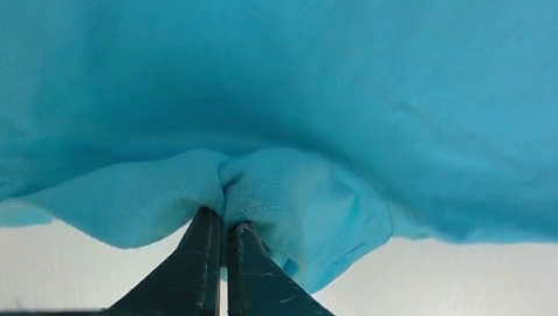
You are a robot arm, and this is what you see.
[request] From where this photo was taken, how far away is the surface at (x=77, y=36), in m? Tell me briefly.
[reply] The range from the camera to the surface at (x=77, y=36) is 0.206 meters.
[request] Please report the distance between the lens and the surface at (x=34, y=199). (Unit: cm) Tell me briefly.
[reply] The depth of the surface at (x=34, y=199) is 22.1 centimeters.
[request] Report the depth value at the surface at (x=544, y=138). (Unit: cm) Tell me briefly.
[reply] The range from the camera to the surface at (x=544, y=138) is 27.1 centimeters.
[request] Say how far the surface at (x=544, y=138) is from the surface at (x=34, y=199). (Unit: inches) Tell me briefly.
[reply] From the surface at (x=544, y=138) to the surface at (x=34, y=199) it is 9.9 inches.
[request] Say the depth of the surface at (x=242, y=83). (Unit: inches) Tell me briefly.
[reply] From the lens, the surface at (x=242, y=83) is about 9.0 inches away.
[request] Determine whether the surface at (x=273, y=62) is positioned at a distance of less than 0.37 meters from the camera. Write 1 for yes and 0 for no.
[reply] 1
